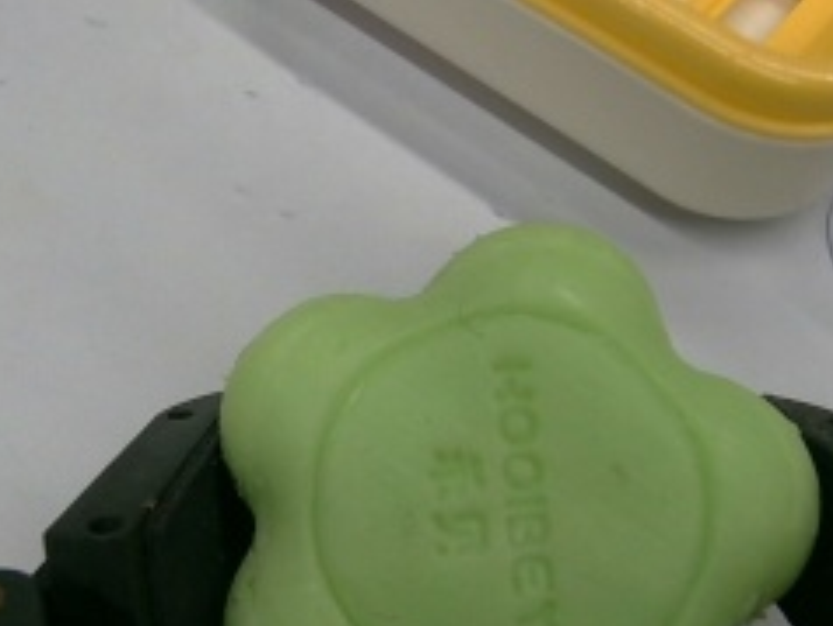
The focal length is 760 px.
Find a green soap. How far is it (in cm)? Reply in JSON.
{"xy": [530, 494], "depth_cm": 6.7}
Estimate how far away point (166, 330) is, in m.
0.125
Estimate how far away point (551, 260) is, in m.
0.072
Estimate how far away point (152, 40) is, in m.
0.150
